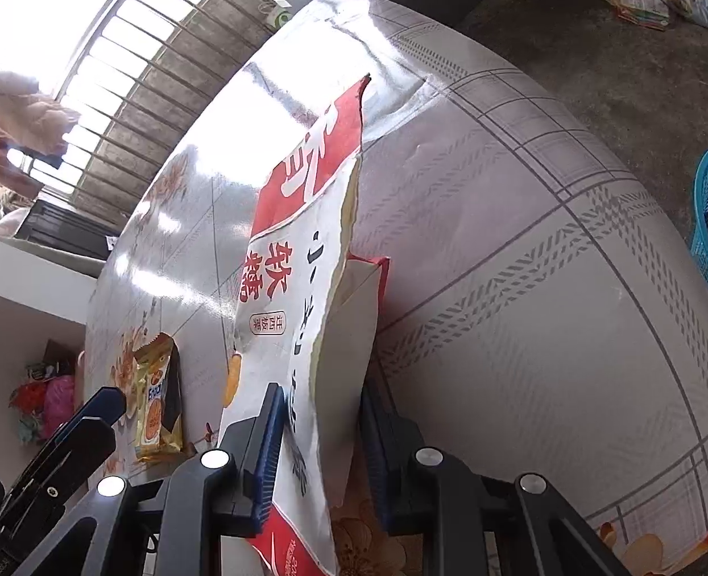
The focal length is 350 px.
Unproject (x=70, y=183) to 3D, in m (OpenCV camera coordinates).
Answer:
(-2.009, -0.802, 1.825)

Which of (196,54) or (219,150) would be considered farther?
(196,54)

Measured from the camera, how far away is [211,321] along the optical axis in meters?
0.261

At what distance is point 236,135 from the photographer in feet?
1.171

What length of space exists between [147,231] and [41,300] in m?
1.034

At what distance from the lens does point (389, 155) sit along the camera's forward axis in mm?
201

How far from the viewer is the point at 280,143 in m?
0.287

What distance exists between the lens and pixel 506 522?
0.062m

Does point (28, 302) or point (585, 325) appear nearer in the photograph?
point (585, 325)

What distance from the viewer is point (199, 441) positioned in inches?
8.81

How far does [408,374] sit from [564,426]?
7.2 cm

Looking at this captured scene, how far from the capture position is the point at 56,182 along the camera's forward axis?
5.740 ft

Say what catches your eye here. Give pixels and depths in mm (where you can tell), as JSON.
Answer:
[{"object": "table", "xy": [522, 274], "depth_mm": 133}, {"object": "red-white bag", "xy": [300, 296]}]

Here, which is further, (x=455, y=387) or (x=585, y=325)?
(x=455, y=387)

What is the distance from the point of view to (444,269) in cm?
15.7

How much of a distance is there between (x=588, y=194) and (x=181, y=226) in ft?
1.274

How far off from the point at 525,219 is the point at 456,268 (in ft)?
0.129

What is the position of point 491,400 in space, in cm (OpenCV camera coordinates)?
(5.4, 4.3, 12.4)
